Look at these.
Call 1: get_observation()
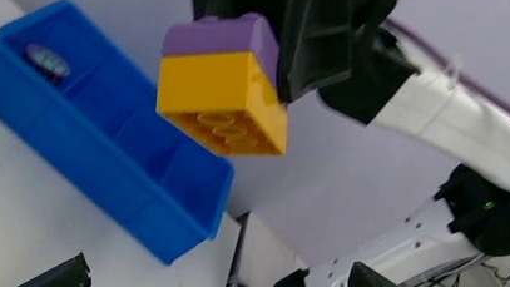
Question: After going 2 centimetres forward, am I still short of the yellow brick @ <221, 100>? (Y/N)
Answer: Y

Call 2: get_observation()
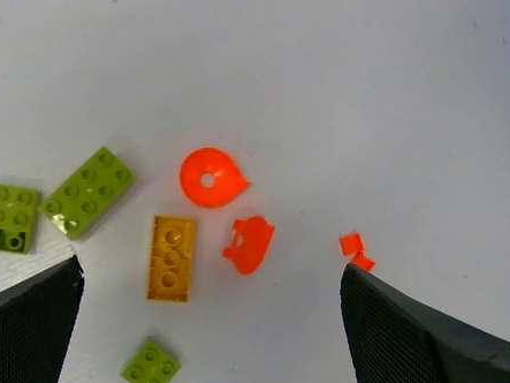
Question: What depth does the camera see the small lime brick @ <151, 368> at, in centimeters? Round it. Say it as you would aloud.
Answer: thirty-three centimetres

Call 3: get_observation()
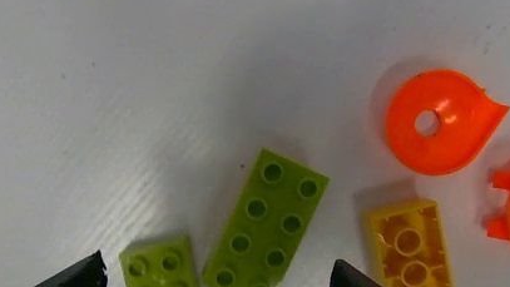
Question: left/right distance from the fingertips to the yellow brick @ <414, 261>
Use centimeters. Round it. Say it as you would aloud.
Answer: right nine centimetres

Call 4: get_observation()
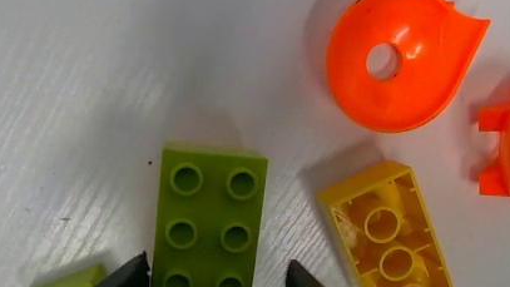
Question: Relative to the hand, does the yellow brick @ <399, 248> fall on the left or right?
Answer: right

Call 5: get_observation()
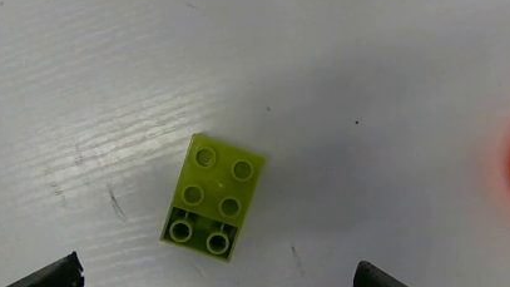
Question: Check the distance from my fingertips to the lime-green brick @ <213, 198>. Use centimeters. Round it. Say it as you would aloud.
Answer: six centimetres

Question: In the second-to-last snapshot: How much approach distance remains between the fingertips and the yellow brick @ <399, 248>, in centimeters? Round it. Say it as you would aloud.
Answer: two centimetres

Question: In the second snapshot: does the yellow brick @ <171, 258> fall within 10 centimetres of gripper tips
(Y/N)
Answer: N

